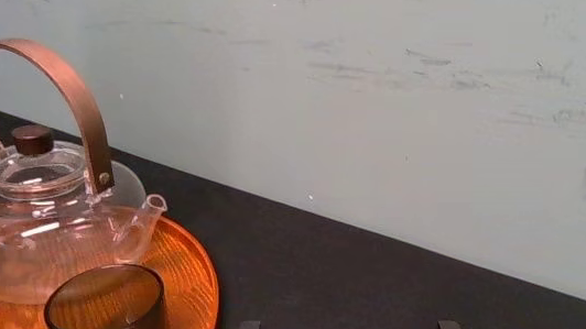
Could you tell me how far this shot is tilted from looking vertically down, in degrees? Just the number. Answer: 66
